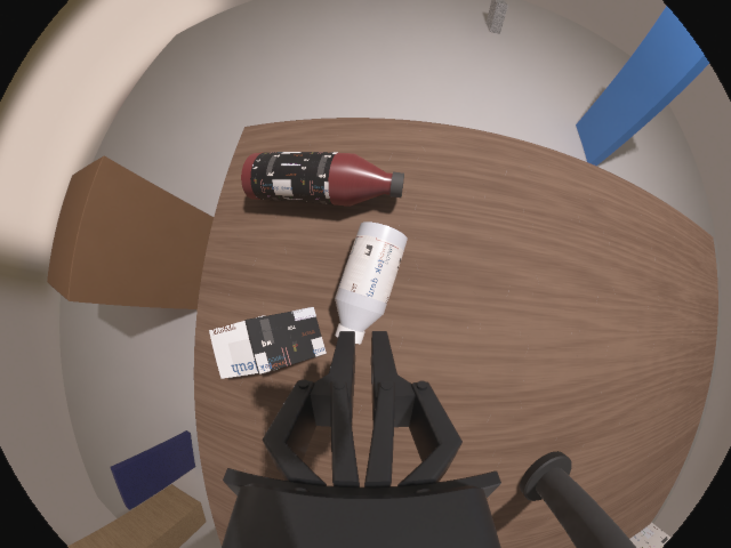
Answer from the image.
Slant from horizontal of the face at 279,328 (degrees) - 49°
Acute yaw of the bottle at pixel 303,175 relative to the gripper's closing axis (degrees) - 9°
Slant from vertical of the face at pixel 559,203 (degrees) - 90°
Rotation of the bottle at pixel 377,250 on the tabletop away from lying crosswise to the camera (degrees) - 71°
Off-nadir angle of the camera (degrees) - 10°
